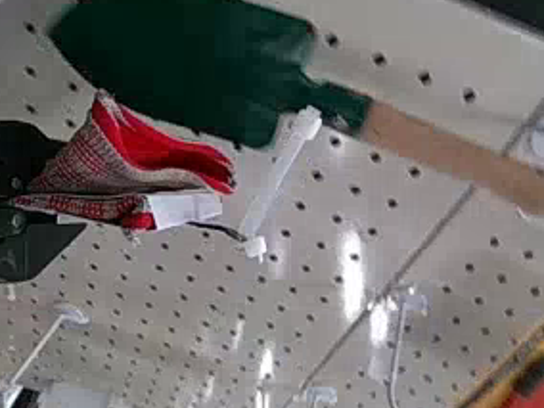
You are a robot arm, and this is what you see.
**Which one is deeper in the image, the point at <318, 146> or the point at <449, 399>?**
Looks like the point at <449, 399>.

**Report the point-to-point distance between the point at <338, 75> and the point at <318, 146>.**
Close to 0.052m.

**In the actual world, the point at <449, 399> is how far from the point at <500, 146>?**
Best guess: 0.292m.

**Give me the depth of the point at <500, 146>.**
Somewhere near 0.256m.

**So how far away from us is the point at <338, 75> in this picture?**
0.248m or so.

